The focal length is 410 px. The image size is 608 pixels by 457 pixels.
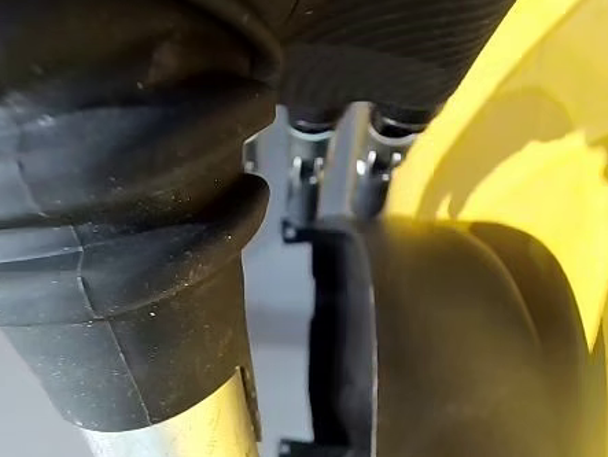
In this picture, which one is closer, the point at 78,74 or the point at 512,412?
the point at 78,74

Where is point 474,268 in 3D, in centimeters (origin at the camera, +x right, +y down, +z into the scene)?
(6.2, 1.5, 16.4)

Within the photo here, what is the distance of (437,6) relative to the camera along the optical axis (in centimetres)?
7.8

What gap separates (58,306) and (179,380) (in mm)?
25

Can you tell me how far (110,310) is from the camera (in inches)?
2.23

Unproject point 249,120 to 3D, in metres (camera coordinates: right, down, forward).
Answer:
(-0.008, -0.016, 0.063)

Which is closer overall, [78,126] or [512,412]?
[78,126]

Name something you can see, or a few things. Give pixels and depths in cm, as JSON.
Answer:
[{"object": "housing", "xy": [464, 422], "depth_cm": 12.7}]

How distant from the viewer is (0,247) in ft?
0.183

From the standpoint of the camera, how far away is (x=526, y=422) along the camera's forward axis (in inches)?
5.99

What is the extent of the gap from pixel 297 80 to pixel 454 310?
0.303ft

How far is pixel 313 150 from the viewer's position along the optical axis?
0.564ft

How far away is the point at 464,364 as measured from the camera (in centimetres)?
13.6

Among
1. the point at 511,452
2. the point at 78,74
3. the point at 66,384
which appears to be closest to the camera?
the point at 78,74

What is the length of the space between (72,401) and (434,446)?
0.099 meters

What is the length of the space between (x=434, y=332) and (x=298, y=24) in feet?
0.333

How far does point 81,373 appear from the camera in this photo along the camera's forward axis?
0.065 meters

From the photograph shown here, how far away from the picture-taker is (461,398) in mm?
130
